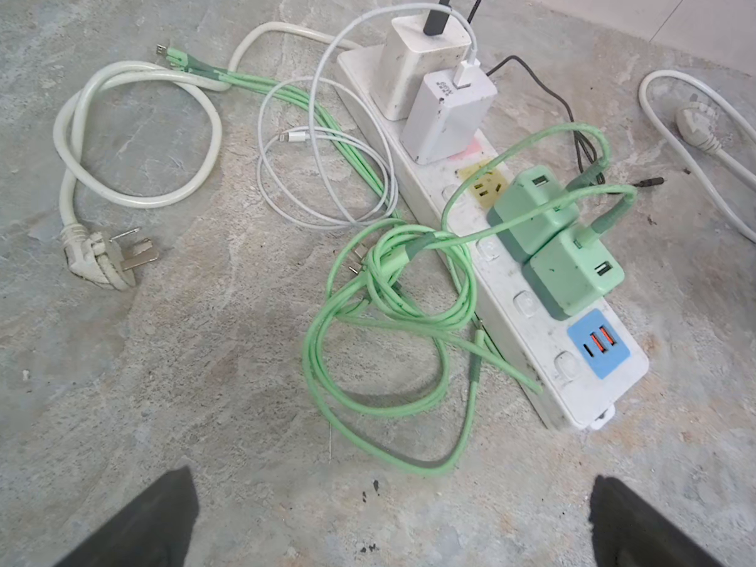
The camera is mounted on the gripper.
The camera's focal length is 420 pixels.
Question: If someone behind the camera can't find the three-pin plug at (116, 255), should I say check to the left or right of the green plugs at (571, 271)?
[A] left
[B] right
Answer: A

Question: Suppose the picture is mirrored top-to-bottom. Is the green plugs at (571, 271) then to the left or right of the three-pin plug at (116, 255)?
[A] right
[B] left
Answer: A

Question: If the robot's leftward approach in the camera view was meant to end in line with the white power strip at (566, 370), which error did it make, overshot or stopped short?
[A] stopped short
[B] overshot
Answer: B

